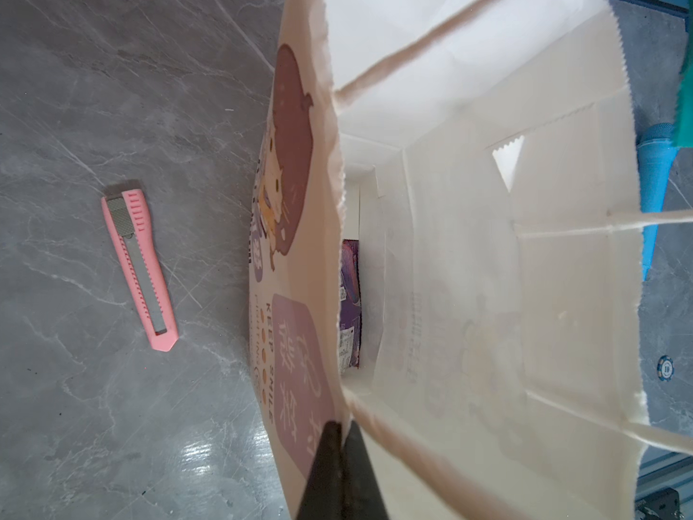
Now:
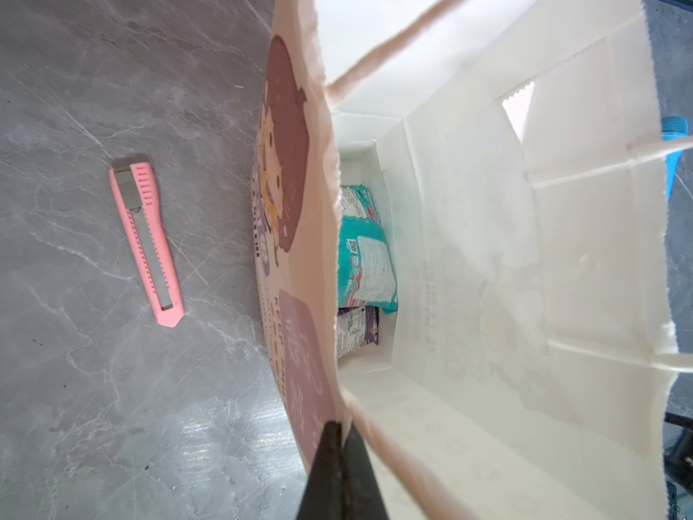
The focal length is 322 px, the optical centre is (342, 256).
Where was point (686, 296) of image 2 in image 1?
[683, 301]
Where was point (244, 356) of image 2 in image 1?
[239, 377]
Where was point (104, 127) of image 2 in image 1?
[96, 155]
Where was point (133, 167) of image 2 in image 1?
[125, 194]
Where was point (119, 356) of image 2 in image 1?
[114, 382]
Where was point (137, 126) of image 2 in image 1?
[129, 153]
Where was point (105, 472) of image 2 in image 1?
[102, 499]
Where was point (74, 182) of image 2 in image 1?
[67, 210]
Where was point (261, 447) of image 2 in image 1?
[258, 468]
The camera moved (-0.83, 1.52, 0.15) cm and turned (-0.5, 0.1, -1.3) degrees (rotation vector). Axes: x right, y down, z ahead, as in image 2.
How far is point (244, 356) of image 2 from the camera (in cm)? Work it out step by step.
In image 1: (239, 377)
Lens distortion: small, but non-square pixels can throw off triangulation
Depth by eye ≈ 33.1 cm
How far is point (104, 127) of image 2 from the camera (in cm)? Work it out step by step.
In image 1: (96, 155)
Lens distortion: small, but non-square pixels can throw off triangulation
Depth by eye ≈ 29.4 cm
